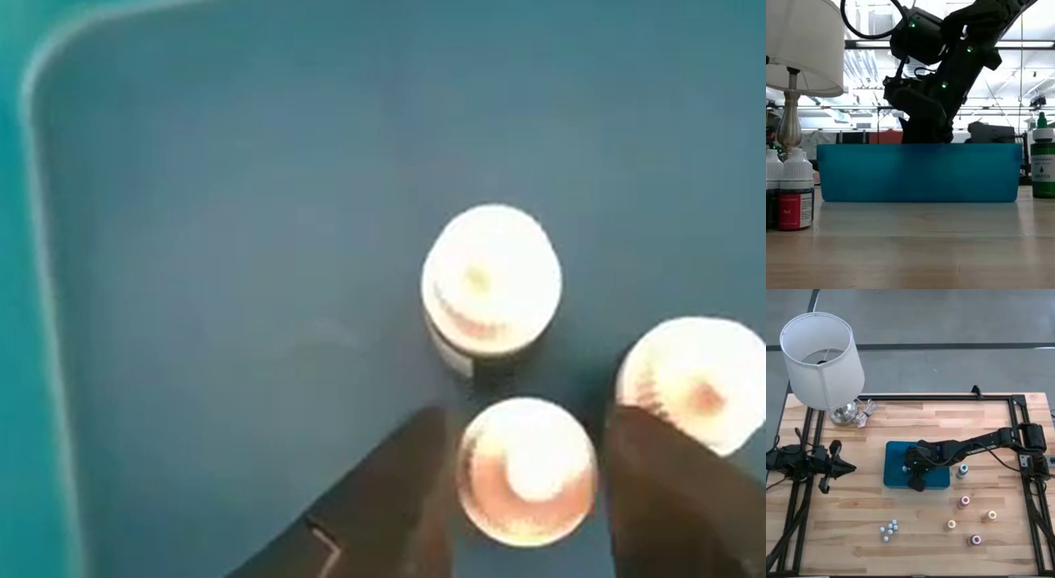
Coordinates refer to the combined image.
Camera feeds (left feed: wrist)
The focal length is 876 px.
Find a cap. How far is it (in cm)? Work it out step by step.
Pixel: (528, 473)
Edges: (528, 399), (528, 546)
Apparent size = 546 - 399 = 147 px
True size ≈ 1.7 cm
Depth = focal length · true size / apparent size = 876 · 1.7 / 147 = 10.1 cm
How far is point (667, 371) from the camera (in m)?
0.104
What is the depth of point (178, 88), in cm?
15.1
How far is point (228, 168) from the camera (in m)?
0.149
